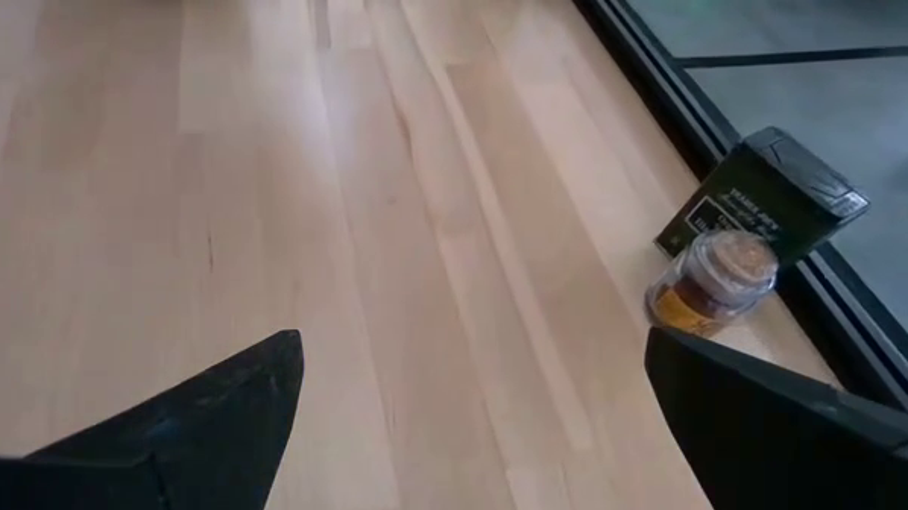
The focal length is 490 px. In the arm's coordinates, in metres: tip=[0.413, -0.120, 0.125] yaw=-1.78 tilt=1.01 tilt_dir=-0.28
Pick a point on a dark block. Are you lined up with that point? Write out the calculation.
Dark block: pixel (766, 188)
Going straight down, the gripper lands at: (413, 493)
Offset right in the image: about 0.158 m
Offset up in the image: about 0.122 m
Image right, in the arm's axes = (cos(yaw), sin(yaw)) = (cos(-1.78), sin(-1.78)) = (-0.208, -0.978)
Image up, in the arm's axes = (-sin(yaw), cos(yaw)) = (0.978, -0.208)
Move = offset right * image right + offset up * image up = 0.158 * (-0.208, -0.978) + 0.122 * (0.978, -0.208) = (0.086, -0.180) m
New position = tip + move = (0.413, -0.120) + (0.086, -0.180) = (0.499, -0.300) m
Distance to move = sqrt(0.086^2 + (-0.180)^2) = 0.199 m
Lined up (within 0.02 m)? 0.199 >= 0.02, so no
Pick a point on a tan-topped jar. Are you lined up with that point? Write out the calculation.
Tan-topped jar: pixel (712, 281)
Going straight down, the gripper lands at: (413, 493)
Offset right in the image: about 0.134 m
Offset up in the image: about 0.085 m
Image right, in the arm's axes = (cos(yaw), sin(yaw)) = (cos(-1.78), sin(-1.78)) = (-0.208, -0.978)
Image up, in the arm's axes = (-sin(yaw), cos(yaw)) = (0.978, -0.208)
Move = offset right * image right + offset up * image up = 0.134 * (-0.208, -0.978) + 0.085 * (0.978, -0.208) = (0.055, -0.149) m
New position = tip + move = (0.413, -0.120) + (0.055, -0.149) = (0.468, -0.269) m
Distance to move = sqrt(0.055^2 + (-0.149)^2) = 0.159 m
Lined up (within 0.02 m)? 0.159 >= 0.02, so no
